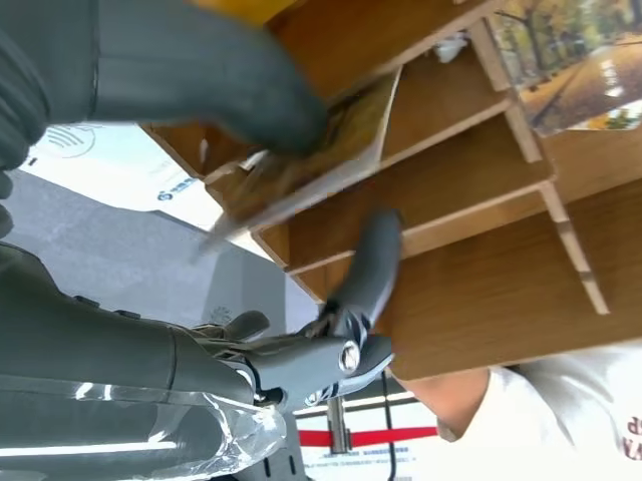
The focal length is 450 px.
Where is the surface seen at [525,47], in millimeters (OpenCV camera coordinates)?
(71, -68, 159)

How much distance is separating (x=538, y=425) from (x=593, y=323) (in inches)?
22.38

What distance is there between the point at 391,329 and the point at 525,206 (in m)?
0.092

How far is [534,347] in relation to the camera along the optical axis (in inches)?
7.85

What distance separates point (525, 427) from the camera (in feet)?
2.153

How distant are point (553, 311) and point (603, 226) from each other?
42 millimetres

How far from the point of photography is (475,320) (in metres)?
0.220

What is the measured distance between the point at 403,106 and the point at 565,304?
11.6cm

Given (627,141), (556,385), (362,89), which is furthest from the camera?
(556,385)

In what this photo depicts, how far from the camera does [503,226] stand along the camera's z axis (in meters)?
0.227

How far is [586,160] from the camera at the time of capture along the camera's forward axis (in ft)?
0.631

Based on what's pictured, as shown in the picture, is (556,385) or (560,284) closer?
(560,284)

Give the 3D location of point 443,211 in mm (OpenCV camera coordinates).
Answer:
(43, -10, 159)

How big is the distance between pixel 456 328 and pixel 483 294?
21mm

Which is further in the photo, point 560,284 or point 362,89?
point 560,284

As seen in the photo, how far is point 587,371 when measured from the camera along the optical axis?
69.5 cm

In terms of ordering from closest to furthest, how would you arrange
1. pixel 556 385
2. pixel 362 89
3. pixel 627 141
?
1. pixel 362 89
2. pixel 627 141
3. pixel 556 385

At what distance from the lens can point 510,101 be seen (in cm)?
12.8

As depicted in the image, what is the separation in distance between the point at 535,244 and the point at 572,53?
88mm

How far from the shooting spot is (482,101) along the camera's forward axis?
5.16 inches

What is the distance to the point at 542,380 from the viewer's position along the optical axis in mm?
722

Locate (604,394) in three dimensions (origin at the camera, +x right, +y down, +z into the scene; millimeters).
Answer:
(420, 229, 679)

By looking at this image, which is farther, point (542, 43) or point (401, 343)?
point (401, 343)
